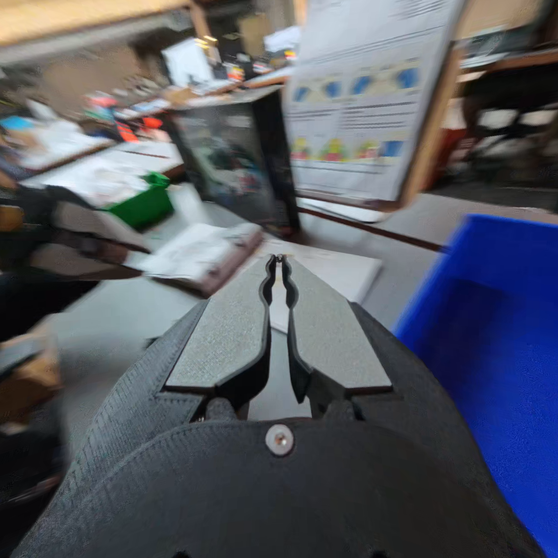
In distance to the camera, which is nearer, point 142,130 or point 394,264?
point 394,264

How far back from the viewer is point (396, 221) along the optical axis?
1.595 feet

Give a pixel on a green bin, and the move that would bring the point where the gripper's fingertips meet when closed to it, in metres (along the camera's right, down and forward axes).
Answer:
(141, 202), offset (-0.423, -0.222, 0.570)

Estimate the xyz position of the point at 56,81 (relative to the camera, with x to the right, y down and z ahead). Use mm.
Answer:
(-4481, -3979, 4710)

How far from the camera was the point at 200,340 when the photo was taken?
0.078 m

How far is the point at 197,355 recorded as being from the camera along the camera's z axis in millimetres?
73

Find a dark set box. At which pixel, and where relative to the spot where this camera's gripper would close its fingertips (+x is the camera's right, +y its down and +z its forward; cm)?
(238, 163), offset (-8.4, -22.8, 33.6)

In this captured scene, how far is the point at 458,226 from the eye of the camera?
0.432m

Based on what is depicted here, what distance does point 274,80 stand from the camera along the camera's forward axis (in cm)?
219.7

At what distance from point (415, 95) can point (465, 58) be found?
1284mm

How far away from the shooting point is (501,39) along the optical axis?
3.335 ft

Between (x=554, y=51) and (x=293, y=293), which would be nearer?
(x=293, y=293)

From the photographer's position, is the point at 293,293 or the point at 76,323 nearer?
the point at 293,293

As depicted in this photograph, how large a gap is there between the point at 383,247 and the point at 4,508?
2.107ft

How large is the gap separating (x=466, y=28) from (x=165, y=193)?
1.534 metres

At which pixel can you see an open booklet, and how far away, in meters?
(205,256), 0.478 meters

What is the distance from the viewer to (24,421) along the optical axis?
967 mm

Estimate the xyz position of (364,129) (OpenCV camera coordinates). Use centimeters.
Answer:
(15.2, -26.6, 41.7)

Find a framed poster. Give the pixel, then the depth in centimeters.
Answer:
(356, 114), 42.1 centimeters

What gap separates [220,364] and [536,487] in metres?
0.306

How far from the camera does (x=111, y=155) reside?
1525 millimetres
